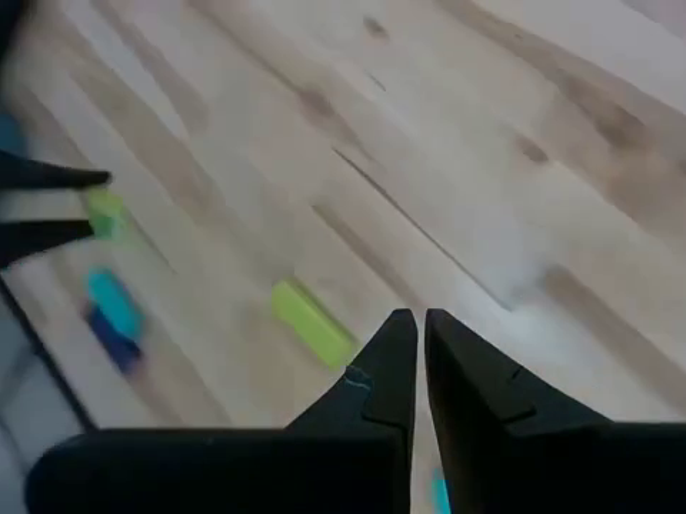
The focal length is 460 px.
camera depth of the spot at <613, 264>: 252 millimeters
depth excess of the spot at <189, 47> over the spot at <626, 243>: 163 millimeters
sensor-to-spot at <598, 42> distance: 253 millimeters
the spot at <519, 107> vs the spot at <22, 270> farther: the spot at <22, 270>
distance from camera to the spot at <193, 149>: 409 millimeters
distance between the spot at <598, 42> and the spot at <189, 47>: 325 millimeters
